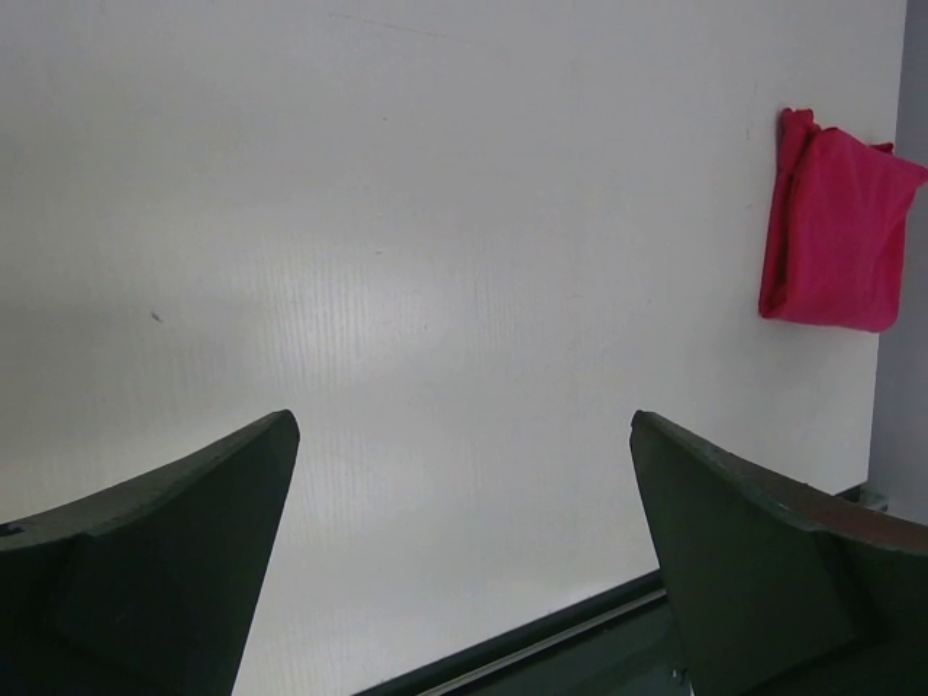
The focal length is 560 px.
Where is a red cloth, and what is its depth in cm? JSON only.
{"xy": [843, 192], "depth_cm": 56.4}
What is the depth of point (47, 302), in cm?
28.2
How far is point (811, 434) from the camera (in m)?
0.651
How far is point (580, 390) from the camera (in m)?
0.461
